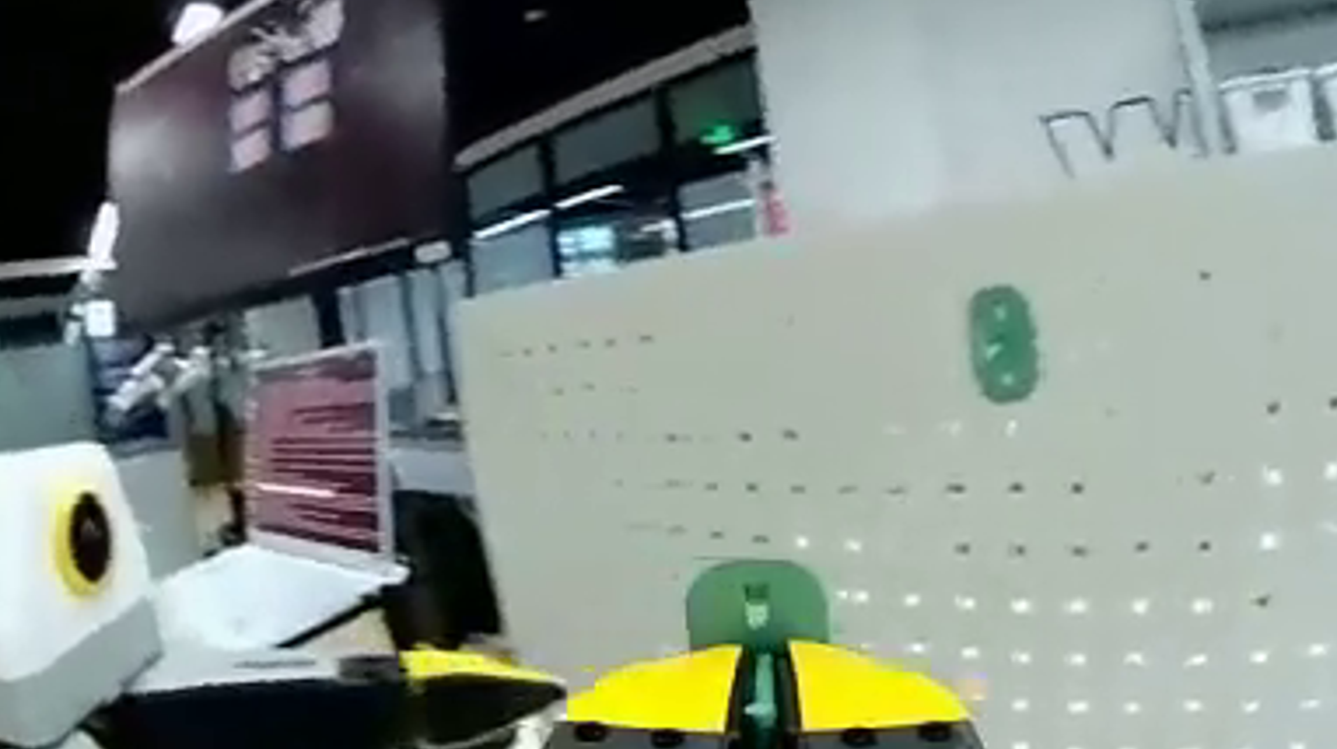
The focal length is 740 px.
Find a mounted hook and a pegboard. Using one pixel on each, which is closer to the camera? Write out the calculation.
Mounted hook: at (1006, 344), depth ≈ 27.4 cm
Pegboard: at (1163, 526), depth ≈ 24.2 cm
Comparison: 24.2 < 27.4
Closer to the camera: pegboard
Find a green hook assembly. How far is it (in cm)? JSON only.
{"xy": [757, 610], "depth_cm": 12.4}
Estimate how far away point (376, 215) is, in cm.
61.4
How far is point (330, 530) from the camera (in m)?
0.706
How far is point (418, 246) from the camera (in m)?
0.603
